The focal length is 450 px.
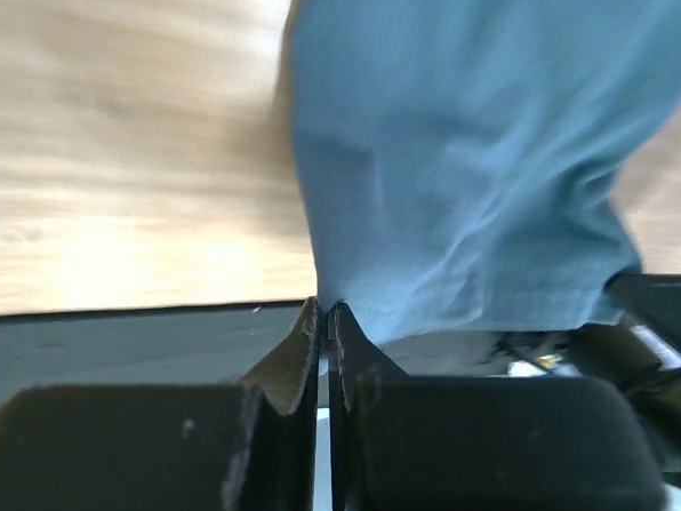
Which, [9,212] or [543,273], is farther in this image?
[543,273]

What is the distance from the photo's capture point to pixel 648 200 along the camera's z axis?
1.023 ft

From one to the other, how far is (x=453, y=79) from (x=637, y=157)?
163 mm

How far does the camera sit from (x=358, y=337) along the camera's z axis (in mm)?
109

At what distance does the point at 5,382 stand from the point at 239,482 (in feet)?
0.716

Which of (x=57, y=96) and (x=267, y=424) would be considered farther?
(x=57, y=96)

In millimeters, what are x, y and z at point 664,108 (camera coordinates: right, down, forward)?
(168, -76, 231)

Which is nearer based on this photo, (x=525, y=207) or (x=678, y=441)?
(x=525, y=207)

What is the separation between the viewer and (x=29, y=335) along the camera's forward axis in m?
0.182

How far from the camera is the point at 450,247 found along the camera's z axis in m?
0.226

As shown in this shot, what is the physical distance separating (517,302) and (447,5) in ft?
0.556

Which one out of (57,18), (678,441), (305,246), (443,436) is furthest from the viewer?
(678,441)

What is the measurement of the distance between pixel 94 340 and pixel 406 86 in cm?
17.1

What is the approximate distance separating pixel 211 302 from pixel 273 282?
0.031 meters

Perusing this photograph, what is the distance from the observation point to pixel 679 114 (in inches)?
10.06

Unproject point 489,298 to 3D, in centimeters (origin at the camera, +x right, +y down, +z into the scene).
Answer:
(8.8, 2.6, 26.4)

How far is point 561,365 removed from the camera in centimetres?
39.1

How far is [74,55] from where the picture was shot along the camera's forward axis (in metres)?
0.124

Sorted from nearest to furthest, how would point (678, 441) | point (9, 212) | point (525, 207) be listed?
point (9, 212) → point (525, 207) → point (678, 441)

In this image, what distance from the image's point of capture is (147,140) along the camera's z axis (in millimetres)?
148

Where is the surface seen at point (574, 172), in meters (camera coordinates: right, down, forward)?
(0.128, -0.046, 0.245)

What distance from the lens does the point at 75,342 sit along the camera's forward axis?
0.635 feet

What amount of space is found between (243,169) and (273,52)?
45 millimetres
